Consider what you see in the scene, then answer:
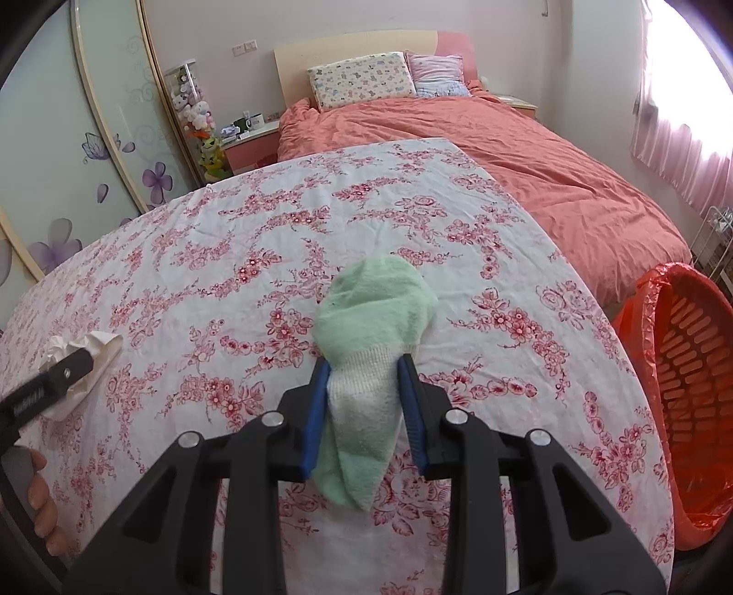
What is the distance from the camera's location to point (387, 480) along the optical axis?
0.323 ft

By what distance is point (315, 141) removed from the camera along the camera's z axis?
3.578ft

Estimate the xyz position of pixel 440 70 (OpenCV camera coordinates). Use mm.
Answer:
(537, -1630, 1457)

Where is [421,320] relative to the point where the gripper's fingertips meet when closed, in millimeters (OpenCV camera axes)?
(26, -26, 6)

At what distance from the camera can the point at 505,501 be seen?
0.272 ft

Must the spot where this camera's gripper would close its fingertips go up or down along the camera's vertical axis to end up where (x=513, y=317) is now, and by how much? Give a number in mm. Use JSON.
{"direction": "up", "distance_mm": 26}

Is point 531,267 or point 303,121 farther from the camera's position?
point 303,121

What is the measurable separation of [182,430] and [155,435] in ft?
0.07

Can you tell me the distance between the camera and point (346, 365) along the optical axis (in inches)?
4.53

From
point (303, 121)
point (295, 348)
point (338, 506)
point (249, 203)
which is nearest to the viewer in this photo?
point (338, 506)

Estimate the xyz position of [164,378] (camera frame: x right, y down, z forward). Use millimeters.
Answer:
(-126, 50, 139)

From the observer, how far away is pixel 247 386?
0.437ft

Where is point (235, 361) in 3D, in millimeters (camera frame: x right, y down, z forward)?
(-73, 35, 144)

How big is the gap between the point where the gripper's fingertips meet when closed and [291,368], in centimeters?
4.0

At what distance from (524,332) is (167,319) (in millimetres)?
235

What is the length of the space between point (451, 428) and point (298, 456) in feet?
0.14

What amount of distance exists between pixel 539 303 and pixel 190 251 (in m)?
0.28

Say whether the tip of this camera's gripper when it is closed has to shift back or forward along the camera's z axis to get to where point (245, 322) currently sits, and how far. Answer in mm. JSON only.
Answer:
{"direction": "forward", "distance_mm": 31}

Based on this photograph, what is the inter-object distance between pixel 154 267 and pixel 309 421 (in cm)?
24.6

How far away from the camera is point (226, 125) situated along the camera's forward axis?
1637mm

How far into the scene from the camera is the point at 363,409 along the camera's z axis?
0.10 meters

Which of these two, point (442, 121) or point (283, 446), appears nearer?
point (283, 446)

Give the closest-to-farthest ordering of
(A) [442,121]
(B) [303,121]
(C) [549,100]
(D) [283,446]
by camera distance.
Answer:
1. (D) [283,446]
2. (A) [442,121]
3. (B) [303,121]
4. (C) [549,100]

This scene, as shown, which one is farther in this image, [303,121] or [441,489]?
[303,121]

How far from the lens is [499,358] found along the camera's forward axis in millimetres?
127

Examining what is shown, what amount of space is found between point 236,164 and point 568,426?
2032 millimetres

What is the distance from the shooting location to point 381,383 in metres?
0.11
